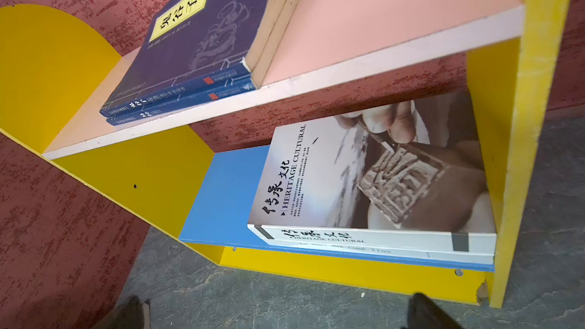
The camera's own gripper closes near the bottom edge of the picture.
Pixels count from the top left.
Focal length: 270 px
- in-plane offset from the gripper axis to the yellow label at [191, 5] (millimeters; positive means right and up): -76, 95
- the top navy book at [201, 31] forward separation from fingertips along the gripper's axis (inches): 6.8
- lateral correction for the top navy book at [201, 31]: left
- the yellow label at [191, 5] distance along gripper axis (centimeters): 21.9
